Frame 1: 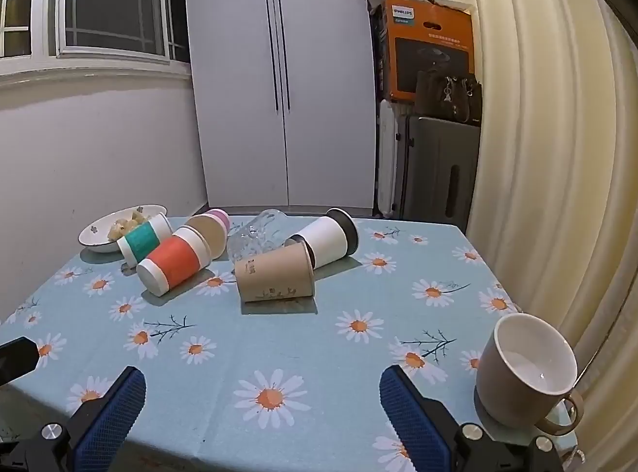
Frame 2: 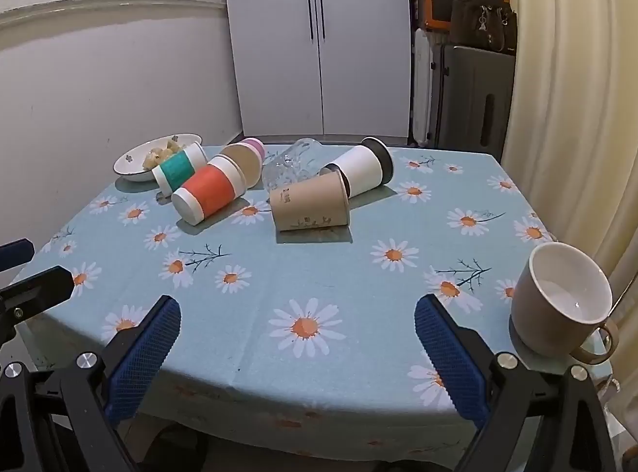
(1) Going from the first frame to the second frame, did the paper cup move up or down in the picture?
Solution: up
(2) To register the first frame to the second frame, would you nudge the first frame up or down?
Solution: up
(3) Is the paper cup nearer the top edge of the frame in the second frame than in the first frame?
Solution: yes
